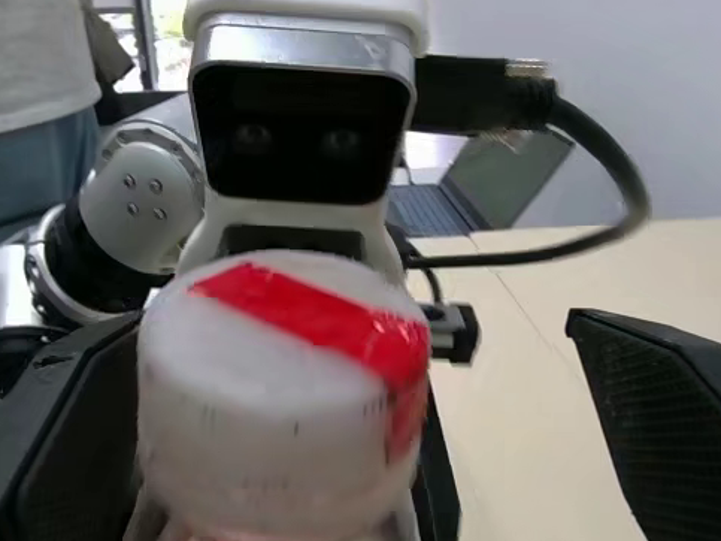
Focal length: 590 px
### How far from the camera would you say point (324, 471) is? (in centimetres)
The depth is 7.2 cm.

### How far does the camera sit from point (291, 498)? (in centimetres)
That's 7.2 cm.

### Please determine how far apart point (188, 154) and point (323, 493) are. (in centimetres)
It comes to 16.4 cm.

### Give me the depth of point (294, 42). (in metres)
The depth is 0.098 m.

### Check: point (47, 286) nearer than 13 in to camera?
yes

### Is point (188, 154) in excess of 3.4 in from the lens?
yes

